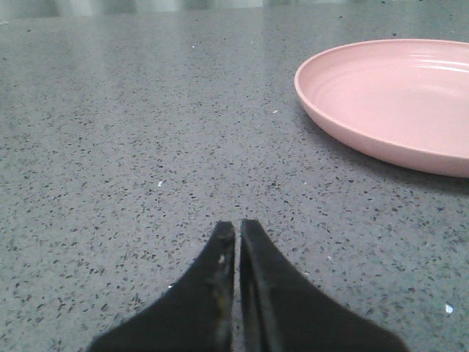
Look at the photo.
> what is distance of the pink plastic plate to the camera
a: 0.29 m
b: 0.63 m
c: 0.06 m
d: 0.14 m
a
